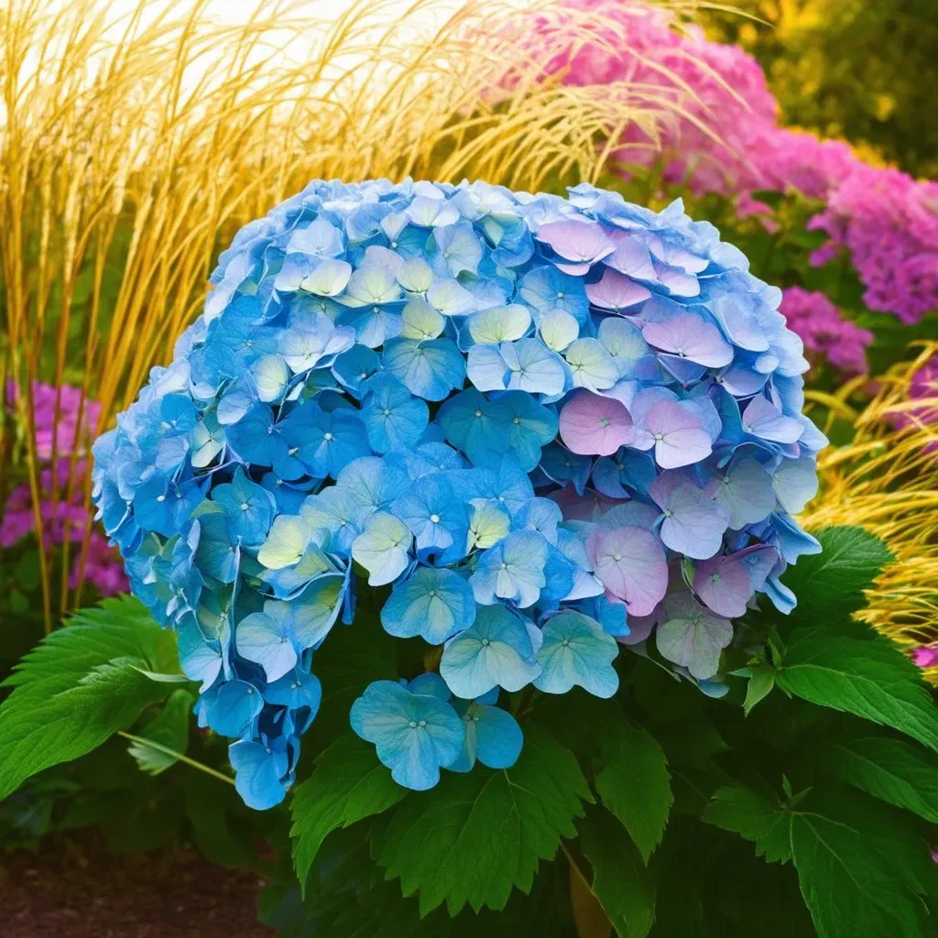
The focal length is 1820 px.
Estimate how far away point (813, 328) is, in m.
1.149
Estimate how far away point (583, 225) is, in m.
0.612
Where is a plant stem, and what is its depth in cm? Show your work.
Pixel: (179, 756)
Edges: (120, 732), (234, 781)
Span in the image = √((234 - 120)² + (781 - 732)²) = 124 px
Real span ≈ 4.8 cm
Depth = focal length · real span / span in the image = 1820 · 4.8 / 124 = 70.5 cm
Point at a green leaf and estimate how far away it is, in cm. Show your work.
Pixel: (485, 827)
Edges: (400, 880), (579, 769)
Span in the image = √((579 - 400)² + (880 - 769)²) = 211 px
Real span ≈ 6.4 cm
Depth = focal length · real span / span in the image = 1820 · 6.4 / 211 = 55.2 cm
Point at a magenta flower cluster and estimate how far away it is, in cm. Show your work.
Pixel: (825, 330)
Edges: (783, 290), (866, 368)
Span in the image = √((866 - 783)² + (368 - 290)²) = 114 px
Real span ≈ 7.2 cm
Depth = focal length · real span / span in the image = 1820 · 7.2 / 114 = 114.9 cm
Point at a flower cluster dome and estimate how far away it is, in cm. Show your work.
Pixel: (461, 462)
Edges: (123, 551), (804, 365)
Span in the image = √((804 - 123)² + (551 - 365)²) = 706 px
Real span ≈ 22.5 cm
Depth = focal length · real span / span in the image = 1820 · 22.5 / 706 = 58.0 cm
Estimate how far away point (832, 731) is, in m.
0.638
